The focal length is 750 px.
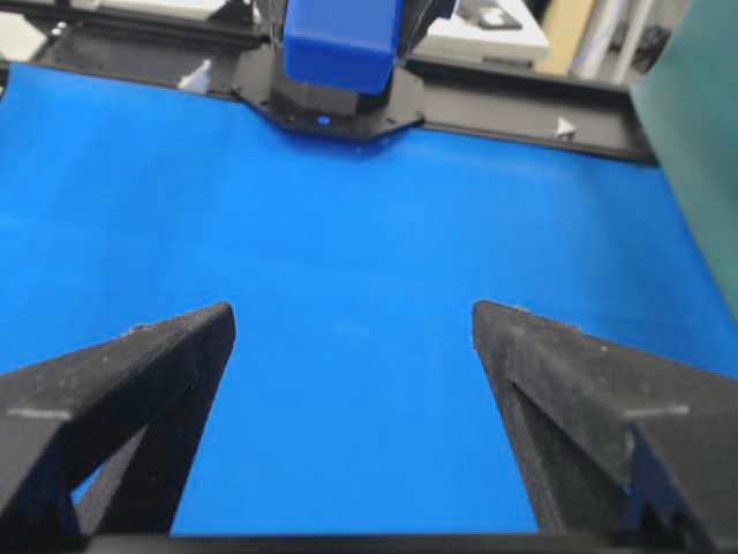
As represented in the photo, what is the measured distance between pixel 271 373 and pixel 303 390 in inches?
1.00

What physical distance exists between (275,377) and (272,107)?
1.089 feet

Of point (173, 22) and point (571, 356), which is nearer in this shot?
point (571, 356)

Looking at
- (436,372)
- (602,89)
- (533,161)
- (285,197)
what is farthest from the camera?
(602,89)

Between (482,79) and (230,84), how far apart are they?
11.66 inches

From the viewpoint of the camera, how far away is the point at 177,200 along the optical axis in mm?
625

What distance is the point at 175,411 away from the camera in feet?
0.432

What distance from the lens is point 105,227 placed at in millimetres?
582

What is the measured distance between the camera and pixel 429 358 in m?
0.541

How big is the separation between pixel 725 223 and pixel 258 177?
0.422m

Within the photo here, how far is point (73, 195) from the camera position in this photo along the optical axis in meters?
0.603

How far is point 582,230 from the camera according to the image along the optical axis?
2.255 ft

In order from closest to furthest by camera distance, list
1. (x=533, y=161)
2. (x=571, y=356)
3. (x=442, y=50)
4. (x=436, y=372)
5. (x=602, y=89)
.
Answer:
(x=571, y=356), (x=436, y=372), (x=533, y=161), (x=602, y=89), (x=442, y=50)

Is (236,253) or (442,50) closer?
(236,253)

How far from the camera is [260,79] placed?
2.513 feet

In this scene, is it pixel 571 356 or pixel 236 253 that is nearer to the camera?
pixel 571 356

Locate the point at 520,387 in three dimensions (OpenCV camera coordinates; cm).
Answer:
(2.8, 1.8, 13.4)

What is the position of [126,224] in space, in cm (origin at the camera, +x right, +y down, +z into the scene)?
(-18.8, -4.9, 59.0)

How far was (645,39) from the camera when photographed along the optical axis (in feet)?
8.027

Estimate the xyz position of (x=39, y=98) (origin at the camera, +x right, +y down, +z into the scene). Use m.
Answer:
(-0.302, -0.175, 0.696)

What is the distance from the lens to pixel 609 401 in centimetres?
10.1

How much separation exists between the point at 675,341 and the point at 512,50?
2.079ft
